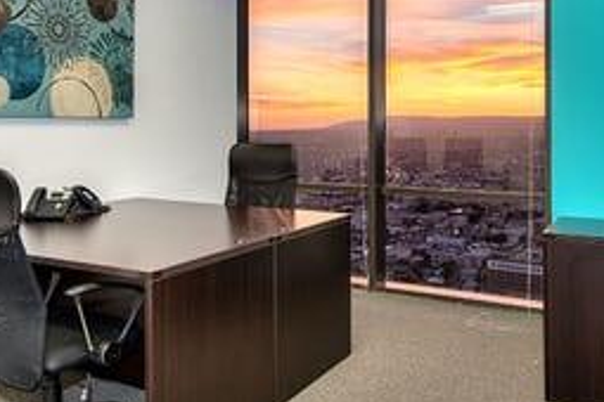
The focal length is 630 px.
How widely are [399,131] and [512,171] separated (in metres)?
0.88

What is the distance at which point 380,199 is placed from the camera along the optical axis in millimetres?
4959

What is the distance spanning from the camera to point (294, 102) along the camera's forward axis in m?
5.25

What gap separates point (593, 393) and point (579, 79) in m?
1.56

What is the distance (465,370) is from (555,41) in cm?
181

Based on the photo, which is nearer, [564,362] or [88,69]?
[564,362]

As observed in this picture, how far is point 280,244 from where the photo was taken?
9.31 feet

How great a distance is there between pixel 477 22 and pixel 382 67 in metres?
0.77

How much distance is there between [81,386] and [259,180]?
1454mm

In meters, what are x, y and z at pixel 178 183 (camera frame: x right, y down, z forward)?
(-0.94, -0.15, 4.76)

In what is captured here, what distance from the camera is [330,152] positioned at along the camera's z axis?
16.9ft

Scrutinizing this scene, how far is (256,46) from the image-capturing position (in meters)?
5.36

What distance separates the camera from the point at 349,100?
4973mm

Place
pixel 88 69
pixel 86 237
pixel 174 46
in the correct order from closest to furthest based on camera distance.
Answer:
pixel 86 237 < pixel 88 69 < pixel 174 46

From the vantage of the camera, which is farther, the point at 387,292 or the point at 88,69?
the point at 387,292

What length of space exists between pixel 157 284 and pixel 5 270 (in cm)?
53

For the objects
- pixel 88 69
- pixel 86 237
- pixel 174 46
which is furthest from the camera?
pixel 174 46

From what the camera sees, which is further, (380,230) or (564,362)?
(380,230)

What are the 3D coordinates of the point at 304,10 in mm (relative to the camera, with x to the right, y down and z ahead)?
(14, -1597, 5102)

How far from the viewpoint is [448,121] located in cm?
462

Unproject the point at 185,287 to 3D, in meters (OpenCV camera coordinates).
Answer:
(-0.42, 0.29, 2.28)

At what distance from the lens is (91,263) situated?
7.37ft

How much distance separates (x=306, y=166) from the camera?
527cm
